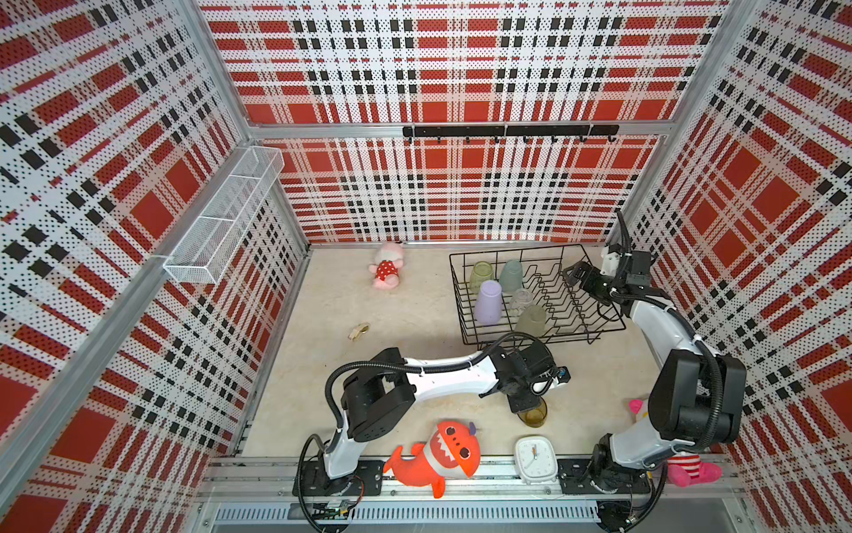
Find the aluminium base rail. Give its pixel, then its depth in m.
(236, 494), 0.730 m
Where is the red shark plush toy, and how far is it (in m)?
(455, 447), 0.711 m
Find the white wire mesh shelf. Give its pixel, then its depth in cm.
(222, 225), 75.5 cm
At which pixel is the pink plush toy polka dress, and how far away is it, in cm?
(388, 257), 110.7 cm
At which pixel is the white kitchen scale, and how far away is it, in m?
(537, 456), 0.753 m
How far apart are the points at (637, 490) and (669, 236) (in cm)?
68.8
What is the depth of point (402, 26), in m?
0.742
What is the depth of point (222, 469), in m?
0.796
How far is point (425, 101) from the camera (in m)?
0.869
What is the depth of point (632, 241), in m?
1.152
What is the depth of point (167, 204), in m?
0.670
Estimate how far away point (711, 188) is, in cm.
81.7
